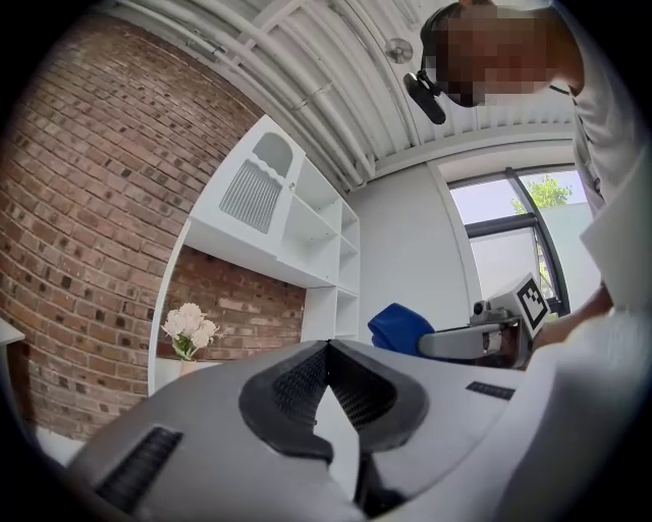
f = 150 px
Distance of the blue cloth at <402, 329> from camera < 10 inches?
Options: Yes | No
Yes
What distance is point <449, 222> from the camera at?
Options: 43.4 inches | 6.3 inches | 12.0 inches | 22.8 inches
43.4 inches
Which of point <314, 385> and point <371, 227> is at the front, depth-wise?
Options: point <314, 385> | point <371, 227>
point <314, 385>
